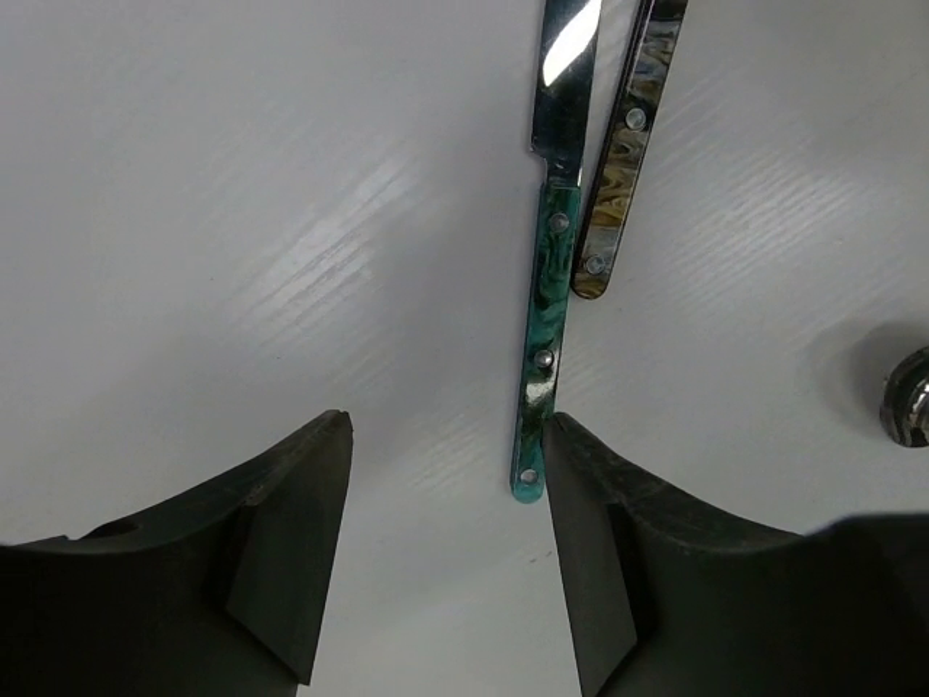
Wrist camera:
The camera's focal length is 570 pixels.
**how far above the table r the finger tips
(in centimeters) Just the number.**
5.3

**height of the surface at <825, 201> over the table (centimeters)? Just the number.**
0.0

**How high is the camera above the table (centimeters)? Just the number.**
19.0

